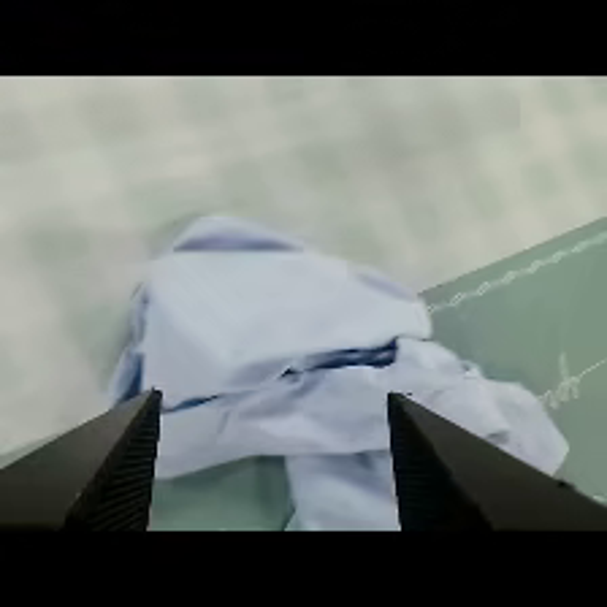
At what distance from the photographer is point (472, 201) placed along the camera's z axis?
610 millimetres

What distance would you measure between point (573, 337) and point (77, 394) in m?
0.462

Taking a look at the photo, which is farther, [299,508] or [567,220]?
[567,220]

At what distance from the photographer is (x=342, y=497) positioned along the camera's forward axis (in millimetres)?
491

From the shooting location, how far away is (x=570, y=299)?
0.637 m

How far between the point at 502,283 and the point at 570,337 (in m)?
0.092

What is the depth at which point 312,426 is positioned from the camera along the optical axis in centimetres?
46.4

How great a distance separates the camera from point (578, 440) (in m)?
0.613

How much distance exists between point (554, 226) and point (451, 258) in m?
0.136

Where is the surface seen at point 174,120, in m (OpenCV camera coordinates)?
(-0.084, -0.151, 0.508)

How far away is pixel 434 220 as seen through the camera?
588 millimetres

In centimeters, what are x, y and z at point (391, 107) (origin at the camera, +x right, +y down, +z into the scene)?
(9.9, -18.9, 59.4)

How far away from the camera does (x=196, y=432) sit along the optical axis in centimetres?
44.9

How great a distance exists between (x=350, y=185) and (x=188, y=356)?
214 millimetres

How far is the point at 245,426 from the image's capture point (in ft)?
1.482

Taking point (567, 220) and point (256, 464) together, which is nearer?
point (256, 464)

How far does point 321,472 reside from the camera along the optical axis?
1.601 ft

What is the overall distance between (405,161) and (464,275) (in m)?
0.116

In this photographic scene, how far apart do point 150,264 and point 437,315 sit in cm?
25.3

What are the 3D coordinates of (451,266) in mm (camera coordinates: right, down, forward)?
(151, -42, 586)
